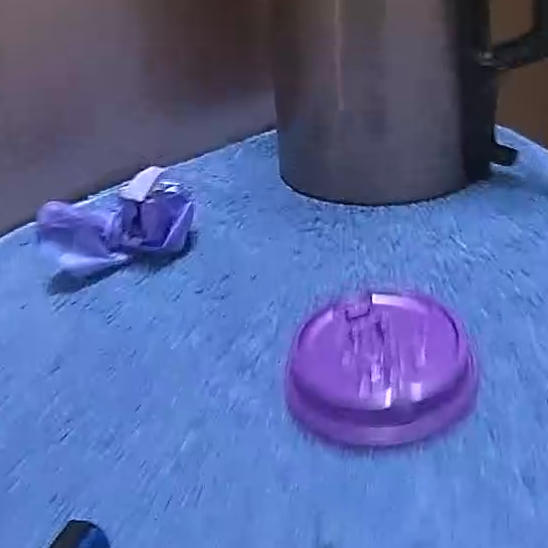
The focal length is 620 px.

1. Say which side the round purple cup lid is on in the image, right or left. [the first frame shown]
right
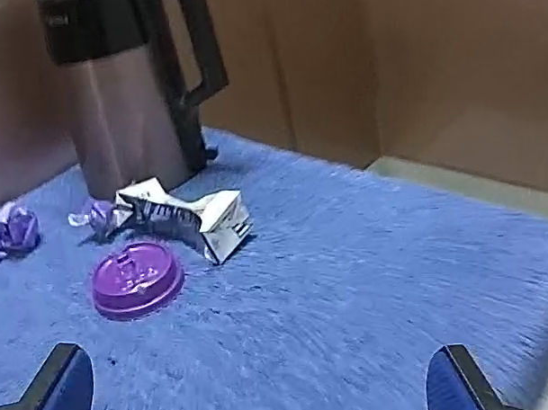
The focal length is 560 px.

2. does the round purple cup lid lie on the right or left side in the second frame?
left
